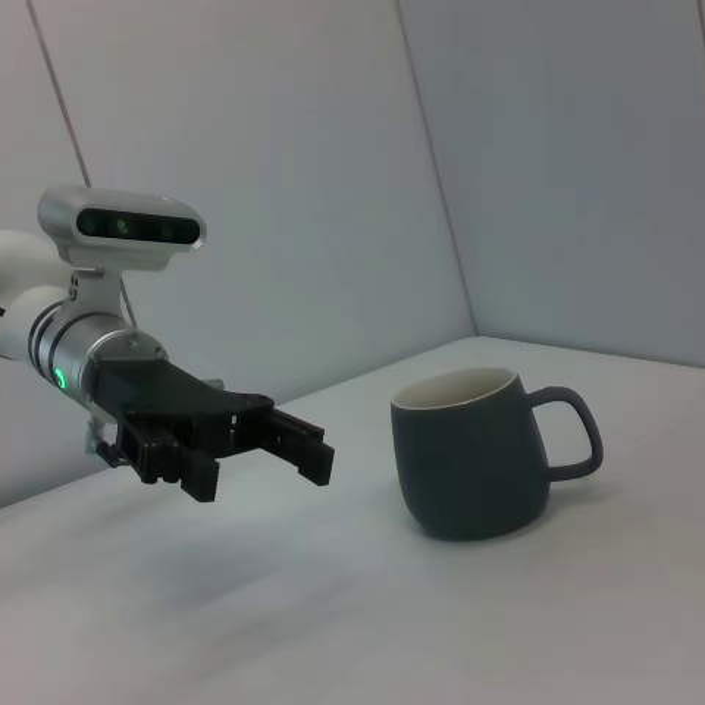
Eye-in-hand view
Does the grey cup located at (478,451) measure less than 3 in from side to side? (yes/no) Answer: no
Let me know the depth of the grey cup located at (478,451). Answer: That's 52.4 cm.
